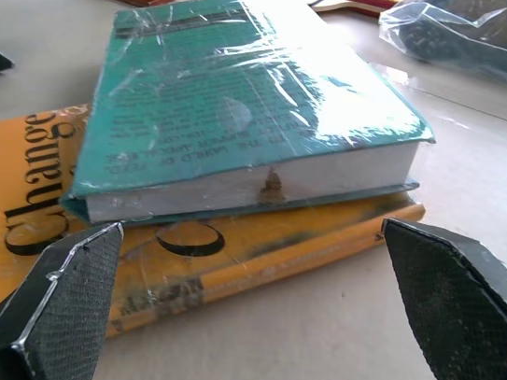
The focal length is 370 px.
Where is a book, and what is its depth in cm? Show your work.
Location: (233, 107)
Edge pixels: (91, 119), (392, 88)
Size in the image = √((392 - 91)² + (119 - 88)²) = 303 px
Actual size ≈ 15.3 cm
Depth = focal length × actual size / size in the image = 370 × 15.3 / 303 = 18.7 cm
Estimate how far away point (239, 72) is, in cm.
20.8
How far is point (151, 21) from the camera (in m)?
0.285
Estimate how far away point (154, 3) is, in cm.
42.2
